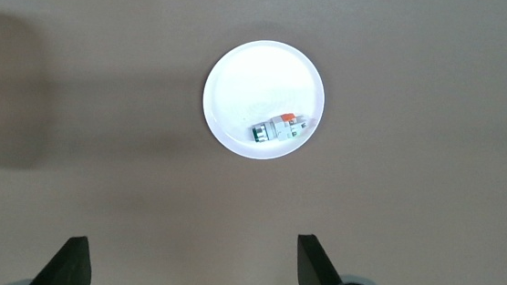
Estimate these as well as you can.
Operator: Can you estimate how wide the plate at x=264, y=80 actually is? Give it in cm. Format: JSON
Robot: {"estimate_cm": 18.6}
